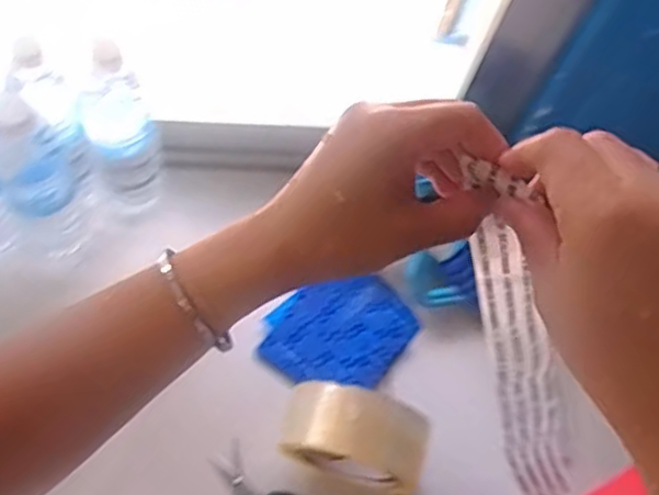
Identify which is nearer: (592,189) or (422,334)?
(592,189)

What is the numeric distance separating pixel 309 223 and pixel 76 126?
350mm

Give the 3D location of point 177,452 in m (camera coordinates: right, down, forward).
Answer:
(-0.126, 0.167, 0.597)

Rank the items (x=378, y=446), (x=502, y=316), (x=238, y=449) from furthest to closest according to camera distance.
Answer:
(x=238, y=449)
(x=378, y=446)
(x=502, y=316)

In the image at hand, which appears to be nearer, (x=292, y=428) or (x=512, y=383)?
(x=512, y=383)

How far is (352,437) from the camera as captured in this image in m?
0.531

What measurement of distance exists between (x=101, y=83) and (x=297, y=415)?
0.313 metres

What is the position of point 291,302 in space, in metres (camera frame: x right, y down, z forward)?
(-0.037, 0.049, 0.669)

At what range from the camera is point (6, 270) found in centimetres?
68.2

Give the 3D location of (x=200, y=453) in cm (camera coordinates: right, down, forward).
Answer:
(-10.8, 16.8, 60.2)

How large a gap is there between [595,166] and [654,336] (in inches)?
2.55

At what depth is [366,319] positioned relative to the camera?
662mm

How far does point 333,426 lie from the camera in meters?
0.538

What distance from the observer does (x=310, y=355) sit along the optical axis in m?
0.649

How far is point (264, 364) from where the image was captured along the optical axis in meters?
0.644

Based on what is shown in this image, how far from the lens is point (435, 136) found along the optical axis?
0.326 m

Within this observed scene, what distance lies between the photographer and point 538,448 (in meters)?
0.602

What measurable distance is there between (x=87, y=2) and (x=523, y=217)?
38.1 cm

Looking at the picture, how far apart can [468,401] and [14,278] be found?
442 millimetres

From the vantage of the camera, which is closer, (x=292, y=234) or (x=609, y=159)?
(x=609, y=159)

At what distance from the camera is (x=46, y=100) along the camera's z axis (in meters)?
0.560

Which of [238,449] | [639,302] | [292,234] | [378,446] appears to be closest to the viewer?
[639,302]

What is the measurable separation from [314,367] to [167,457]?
0.476ft
